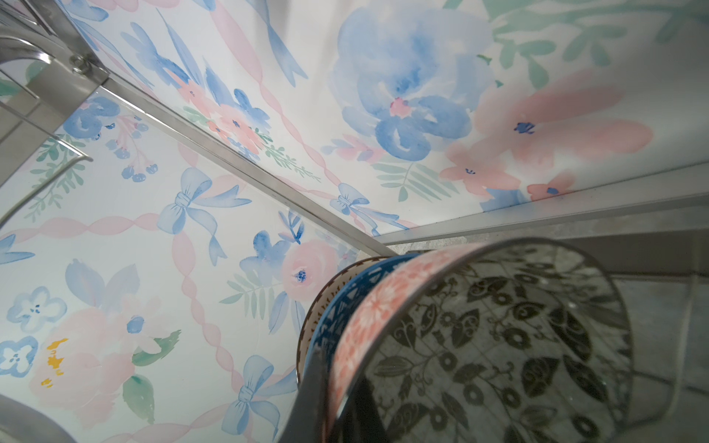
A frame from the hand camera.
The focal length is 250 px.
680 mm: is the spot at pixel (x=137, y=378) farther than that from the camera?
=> No
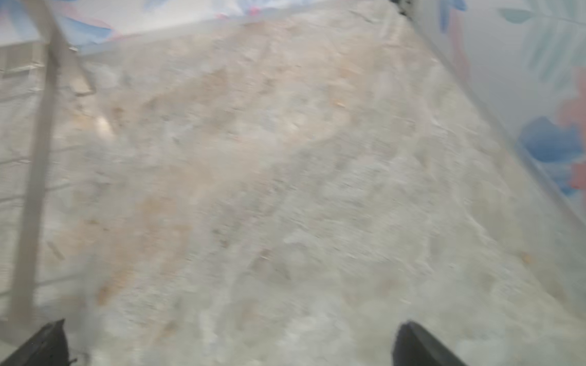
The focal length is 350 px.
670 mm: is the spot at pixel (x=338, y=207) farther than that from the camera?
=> No
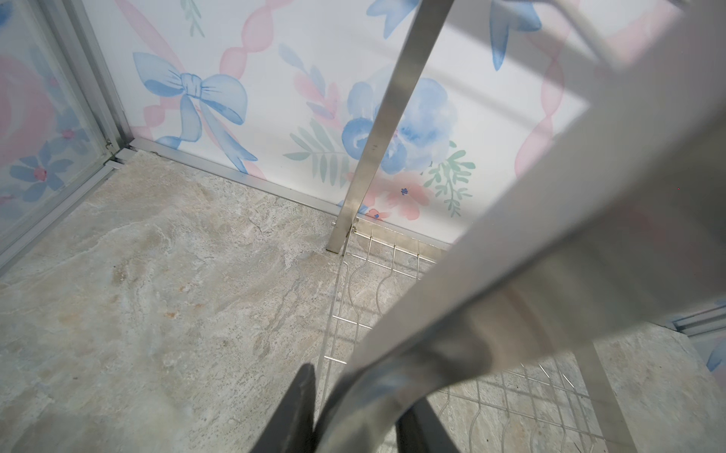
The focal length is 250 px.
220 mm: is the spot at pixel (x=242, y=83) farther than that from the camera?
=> Yes
